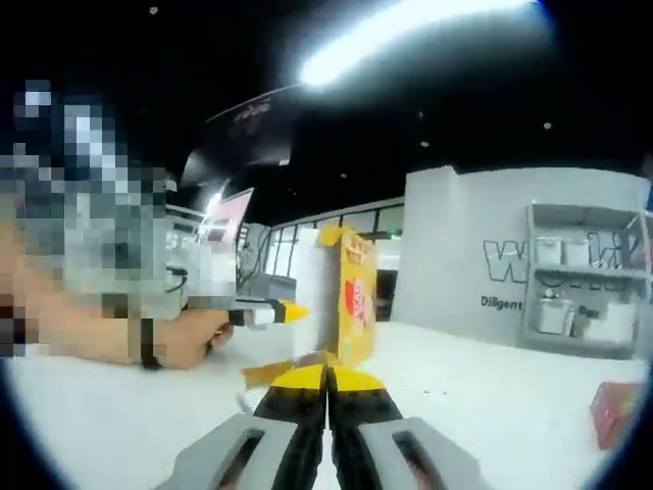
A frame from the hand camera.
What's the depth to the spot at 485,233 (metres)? Approx. 1.89m
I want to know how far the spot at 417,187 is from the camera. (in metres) Approx. 2.63m
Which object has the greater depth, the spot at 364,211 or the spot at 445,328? The spot at 364,211
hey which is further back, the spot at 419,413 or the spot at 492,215 The spot at 492,215
